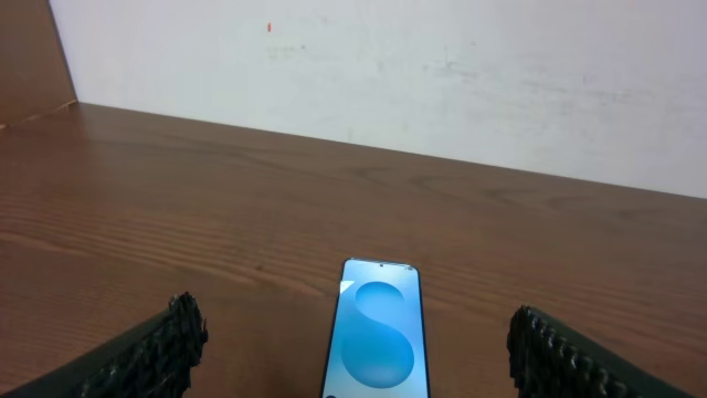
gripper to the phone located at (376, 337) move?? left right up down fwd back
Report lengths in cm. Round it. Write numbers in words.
Right by two centimetres, down by fifteen centimetres and forward by thirteen centimetres.
